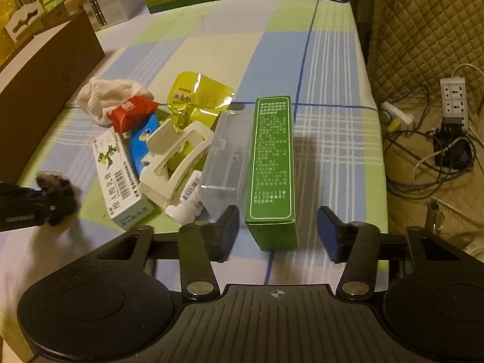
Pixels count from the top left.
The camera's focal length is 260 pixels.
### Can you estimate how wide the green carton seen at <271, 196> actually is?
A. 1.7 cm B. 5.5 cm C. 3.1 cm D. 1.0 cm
C. 3.1 cm

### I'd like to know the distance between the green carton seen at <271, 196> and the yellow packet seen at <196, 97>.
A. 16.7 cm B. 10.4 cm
A. 16.7 cm

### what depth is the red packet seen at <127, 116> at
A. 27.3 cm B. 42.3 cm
A. 27.3 cm

